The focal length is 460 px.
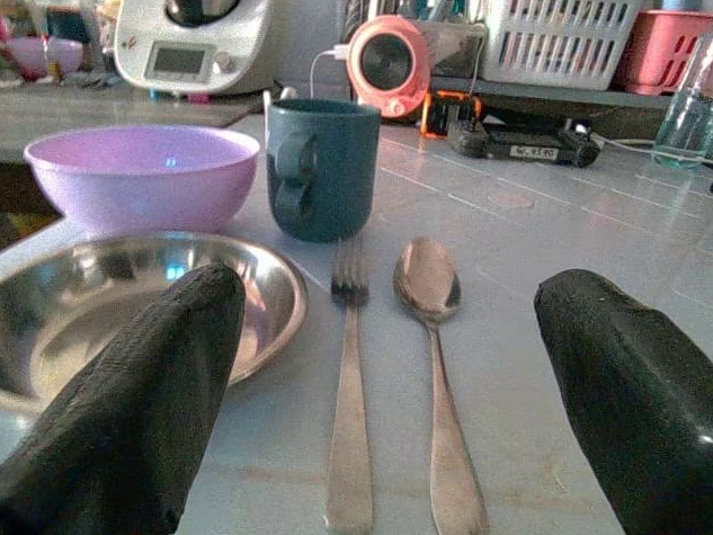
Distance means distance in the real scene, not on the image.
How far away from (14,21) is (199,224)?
1.12m

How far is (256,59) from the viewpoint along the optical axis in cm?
82.5

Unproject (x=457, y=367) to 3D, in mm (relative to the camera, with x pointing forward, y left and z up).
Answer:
(223, -49, -48)

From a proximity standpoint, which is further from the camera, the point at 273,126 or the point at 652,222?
the point at 652,222

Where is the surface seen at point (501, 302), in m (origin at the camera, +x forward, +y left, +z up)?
(0.280, -0.088, -0.021)

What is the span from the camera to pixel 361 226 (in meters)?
0.33

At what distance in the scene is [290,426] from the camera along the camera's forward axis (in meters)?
0.18

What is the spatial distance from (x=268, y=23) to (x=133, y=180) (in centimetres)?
71.7

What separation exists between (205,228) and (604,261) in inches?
11.53

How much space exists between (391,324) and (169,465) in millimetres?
187

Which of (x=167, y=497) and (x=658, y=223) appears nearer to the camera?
(x=167, y=497)

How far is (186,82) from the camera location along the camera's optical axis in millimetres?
809

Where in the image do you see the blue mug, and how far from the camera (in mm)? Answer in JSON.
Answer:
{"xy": [321, 167], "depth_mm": 283}

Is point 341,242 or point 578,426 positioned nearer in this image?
point 578,426

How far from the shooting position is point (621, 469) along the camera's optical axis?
0.07 metres

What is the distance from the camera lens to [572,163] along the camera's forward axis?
0.61 metres

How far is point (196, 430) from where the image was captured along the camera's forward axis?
7.7cm

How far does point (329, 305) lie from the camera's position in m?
0.26
